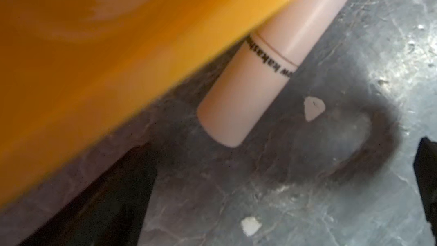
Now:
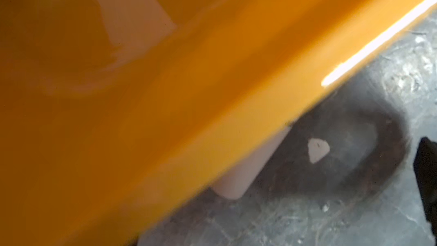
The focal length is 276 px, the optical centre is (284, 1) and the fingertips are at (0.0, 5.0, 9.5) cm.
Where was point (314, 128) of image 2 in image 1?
[309, 86]
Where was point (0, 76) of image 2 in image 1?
out of view
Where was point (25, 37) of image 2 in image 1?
out of view
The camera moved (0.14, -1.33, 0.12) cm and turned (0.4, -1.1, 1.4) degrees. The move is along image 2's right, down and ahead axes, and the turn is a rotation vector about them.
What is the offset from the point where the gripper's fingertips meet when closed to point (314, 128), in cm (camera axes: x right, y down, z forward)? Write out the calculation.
Match in image 1: (309, 86)
Lens distortion: small
Corrected for the turn = (309, 86) rotated by (-0.4, 1.1, -1.4) degrees = (317, 88)
Disparity in y = 88 - 128 = -40 px
Pixels from centre = 88 - 1 = 87 px
Depth = (focal length × move down - pixels from centre × move ahead) / disparity = (276 × (-1.33) - 87 × 0.12) / (-40) = (-367.08 - 10.44) / (-40) = -377.52 / (-40) = 9.4 cm
Right of the camera ≈ 1.0 cm
Down from the camera ≈ 4.0 cm
From the fingertips = (right, down, depth) - fingertips = (1.0, 4.0, 9.4) - (0.0, 5.0, 9.5) = (1.0, -1.0, -0.1) cm
Between the fingers? yes
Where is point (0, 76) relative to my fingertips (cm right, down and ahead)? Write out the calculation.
Match in image 1: out of view, so can't triangulate
Estimated depth ≈ 8.3 cm
Right of the camera ≈ -8.6 cm
Down from the camera ≈ 2.1 cm
From the fingertips = (right, down, depth) - fingertips = (-8.6, 2.1, 8.3) - (0.0, 5.0, 9.5) = (-8.6, -2.9, -1.2) cm
Between the fingers? no
